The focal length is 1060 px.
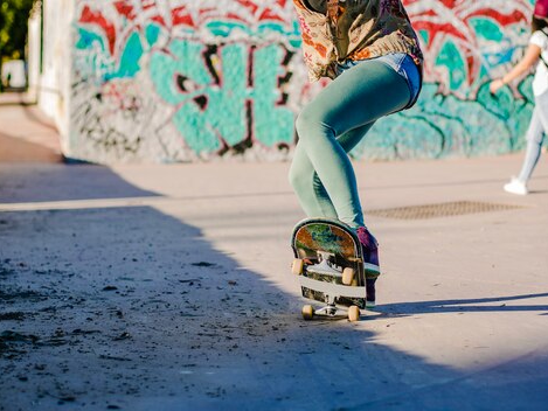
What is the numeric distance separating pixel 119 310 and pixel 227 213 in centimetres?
433

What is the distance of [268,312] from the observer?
512 cm

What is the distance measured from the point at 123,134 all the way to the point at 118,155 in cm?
29

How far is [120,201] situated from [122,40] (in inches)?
165

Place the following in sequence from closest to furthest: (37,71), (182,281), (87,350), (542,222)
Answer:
1. (87,350)
2. (182,281)
3. (542,222)
4. (37,71)

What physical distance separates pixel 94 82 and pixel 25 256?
23.5 feet

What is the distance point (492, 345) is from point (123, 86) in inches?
405

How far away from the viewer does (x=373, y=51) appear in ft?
15.3

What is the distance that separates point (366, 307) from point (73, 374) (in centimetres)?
140

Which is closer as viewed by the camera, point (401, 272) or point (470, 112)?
point (401, 272)

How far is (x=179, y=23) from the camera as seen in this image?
1399 centimetres

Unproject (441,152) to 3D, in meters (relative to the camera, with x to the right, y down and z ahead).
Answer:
(2.34, -0.74, 14.77)

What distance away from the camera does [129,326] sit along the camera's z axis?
15.8ft

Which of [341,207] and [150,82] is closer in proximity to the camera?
[341,207]

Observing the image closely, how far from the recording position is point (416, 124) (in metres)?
14.7

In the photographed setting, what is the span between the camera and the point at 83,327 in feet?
15.7

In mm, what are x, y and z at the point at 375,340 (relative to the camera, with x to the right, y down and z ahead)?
(428, 569, 4455)

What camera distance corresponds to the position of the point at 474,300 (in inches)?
210

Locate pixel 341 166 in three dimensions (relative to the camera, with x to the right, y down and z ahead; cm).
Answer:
(29, -17, 451)

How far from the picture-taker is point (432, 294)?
5.53 meters

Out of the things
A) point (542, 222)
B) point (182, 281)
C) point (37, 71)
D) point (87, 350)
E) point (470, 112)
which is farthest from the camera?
point (37, 71)

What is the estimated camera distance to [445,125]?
1474cm

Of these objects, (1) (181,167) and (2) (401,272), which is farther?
(1) (181,167)
